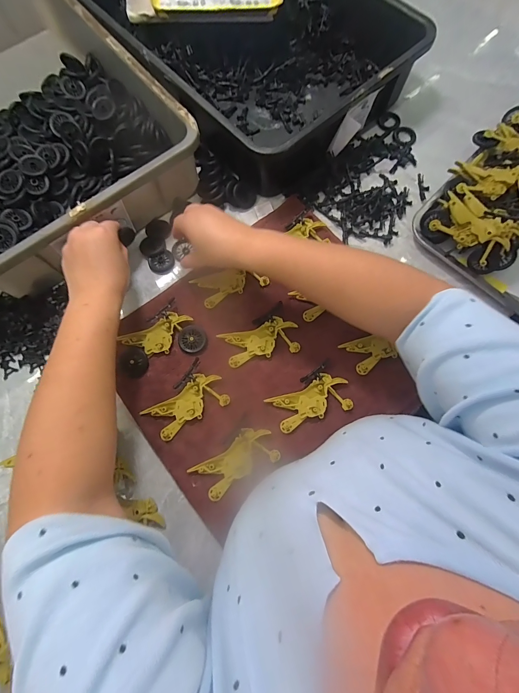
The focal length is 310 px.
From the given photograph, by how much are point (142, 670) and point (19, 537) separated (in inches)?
4.88

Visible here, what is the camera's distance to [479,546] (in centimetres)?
18.0

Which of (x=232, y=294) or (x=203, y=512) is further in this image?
(x=232, y=294)

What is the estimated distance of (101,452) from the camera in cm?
27.9

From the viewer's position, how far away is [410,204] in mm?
491

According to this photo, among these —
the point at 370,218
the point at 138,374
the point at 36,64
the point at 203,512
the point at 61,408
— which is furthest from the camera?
the point at 36,64

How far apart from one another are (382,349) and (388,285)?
0.436ft

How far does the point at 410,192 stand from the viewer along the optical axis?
1.637 ft

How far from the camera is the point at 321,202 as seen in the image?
48.9 cm

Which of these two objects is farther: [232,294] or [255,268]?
[232,294]

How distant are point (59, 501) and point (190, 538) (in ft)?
0.62

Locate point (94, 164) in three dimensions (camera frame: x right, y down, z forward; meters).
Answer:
(-0.257, -0.283, 0.479)

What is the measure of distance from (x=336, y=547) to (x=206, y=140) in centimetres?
59.4

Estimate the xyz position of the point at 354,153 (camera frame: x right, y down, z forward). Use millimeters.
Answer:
(154, -312, 497)

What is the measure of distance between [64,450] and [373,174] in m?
0.57

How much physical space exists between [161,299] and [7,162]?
1.049 ft

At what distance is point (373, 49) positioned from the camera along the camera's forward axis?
1.766 feet

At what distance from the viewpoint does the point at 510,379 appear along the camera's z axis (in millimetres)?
222

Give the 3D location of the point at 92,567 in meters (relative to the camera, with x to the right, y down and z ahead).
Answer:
(-0.115, 0.152, 0.212)

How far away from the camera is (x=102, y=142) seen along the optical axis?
1.567 feet

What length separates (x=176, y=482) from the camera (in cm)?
38.5

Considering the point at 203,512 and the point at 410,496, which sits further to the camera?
the point at 203,512

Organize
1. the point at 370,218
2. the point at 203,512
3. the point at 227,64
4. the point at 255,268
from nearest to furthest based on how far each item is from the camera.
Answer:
the point at 255,268 < the point at 203,512 < the point at 370,218 < the point at 227,64
